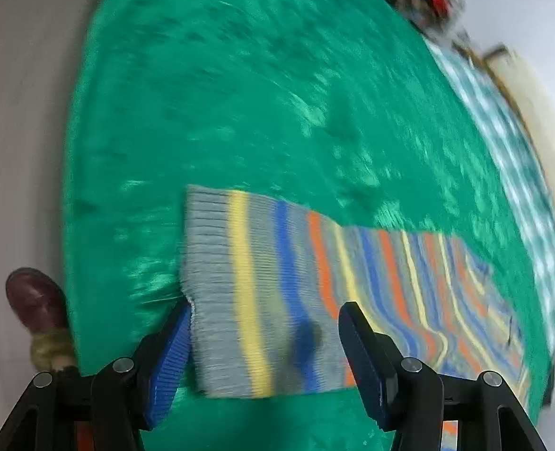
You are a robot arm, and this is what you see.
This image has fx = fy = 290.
Query: Kindly provide the distance between point (381, 154) and point (318, 143). Measure in metres. Number only.
Result: 0.096
Query: Which is farther from the spot the photo was taken from, point (286, 128) or point (496, 118)?
Result: point (496, 118)
Query: Tell which is farther away: point (446, 153) or point (381, 154).
Result: point (446, 153)
Query: What is the depth value of point (318, 143) in metres? Number only.
Result: 0.225
Query: What's the camera depth reading for point (444, 159) in metres? Number only.
Result: 0.432
Query: Tell me how far into the scene point (129, 62) sits, measured from the camera. Measure in metres. Number only.
Result: 0.161
Query: What's the distance between point (286, 128) and point (444, 159) in metres? Number only.
Result: 0.360
